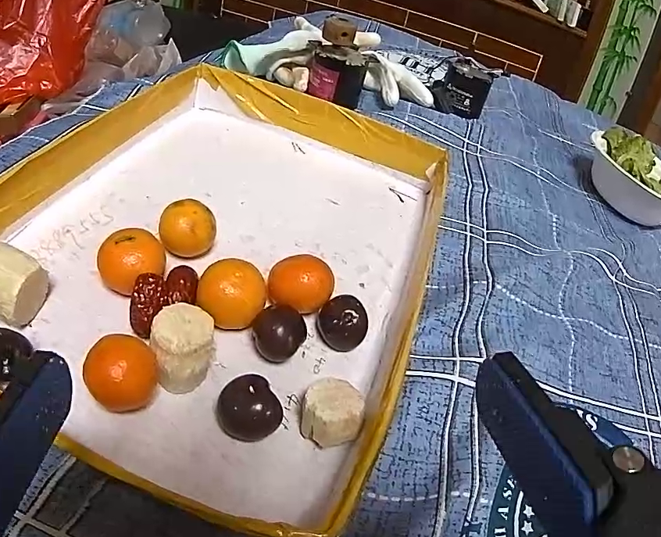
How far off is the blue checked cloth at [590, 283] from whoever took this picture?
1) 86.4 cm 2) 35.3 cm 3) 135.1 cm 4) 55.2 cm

2)

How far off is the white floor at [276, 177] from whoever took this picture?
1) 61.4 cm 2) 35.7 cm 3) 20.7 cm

2)

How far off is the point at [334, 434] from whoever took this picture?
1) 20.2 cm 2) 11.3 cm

1)

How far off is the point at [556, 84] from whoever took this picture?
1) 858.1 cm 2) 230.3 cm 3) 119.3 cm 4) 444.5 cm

3)

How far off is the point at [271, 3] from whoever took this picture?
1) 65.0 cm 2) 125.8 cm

2)

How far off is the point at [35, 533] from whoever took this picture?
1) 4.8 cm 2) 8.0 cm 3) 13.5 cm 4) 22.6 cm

3)

